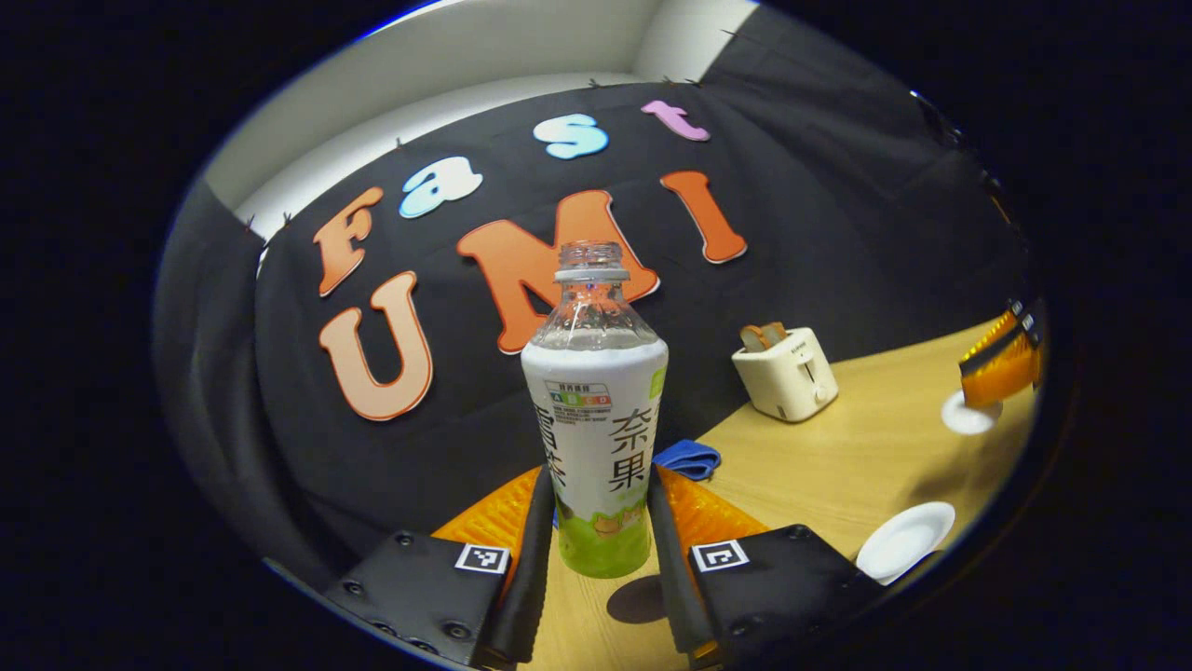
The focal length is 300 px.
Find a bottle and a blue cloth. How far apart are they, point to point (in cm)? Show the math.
Bottle: pixel (593, 355), depth ≈ 8.9 cm
Blue cloth: pixel (689, 458), depth ≈ 45.5 cm
Gap across the image ≈ 27.2 cm
Depth gap = 45.5 − 8.9 = 36.6 cm
Distance = √(gap across the image² + depth gap²) = √(27.2² + 36.6²) = 45.6 cm
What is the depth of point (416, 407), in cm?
48.0
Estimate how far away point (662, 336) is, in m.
0.59
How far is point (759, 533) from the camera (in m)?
0.07
